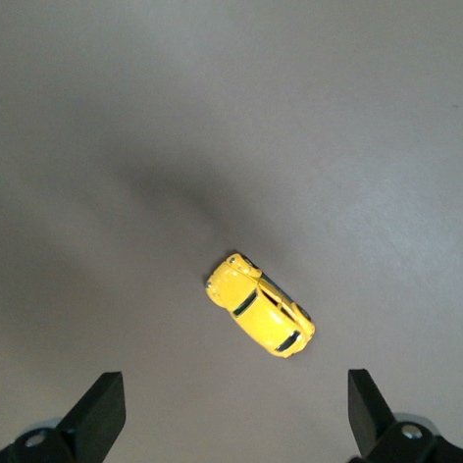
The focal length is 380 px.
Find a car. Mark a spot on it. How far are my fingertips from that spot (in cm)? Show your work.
Where the fingertips would meet: pixel (237, 375), depth ~ 16.4 cm
Car: pixel (260, 318), depth ~ 31.2 cm
Ahead = object depth - fingertip depth = 31.2 - 16.4 = 14.8 cm
Right of the fingertips ~ 0.9 cm
Down from the fingertips ~ 0.7 cm
Distance = sqrt(ahead**2 + right**2 + down**2) = sqrt(14.8**2 + 0.9**2 + 0.7**2) = 14.8 cm
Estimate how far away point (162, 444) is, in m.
0.387
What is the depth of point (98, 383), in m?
0.135
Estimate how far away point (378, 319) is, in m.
0.348
